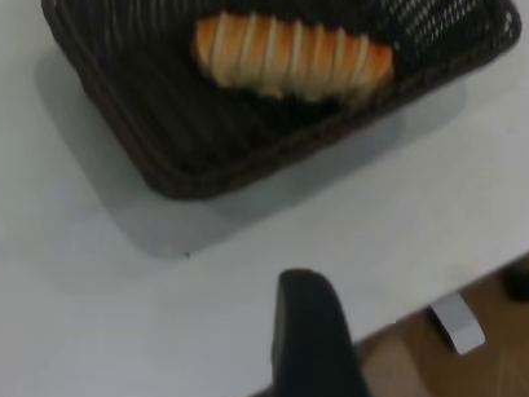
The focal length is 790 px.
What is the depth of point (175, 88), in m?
0.593
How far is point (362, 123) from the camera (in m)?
0.506
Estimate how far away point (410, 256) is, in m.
0.556
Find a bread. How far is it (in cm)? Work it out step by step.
Pixel: (274, 58)
Opposite edges: (193, 45), (392, 74)
Size in the image = √((392 − 193)² + (74 − 45)²) = 201 px
True size ≈ 14.5 cm
Distance from the camera = focal length × true size / size in the image = 790 × 14.5 / 201 = 57.0 cm
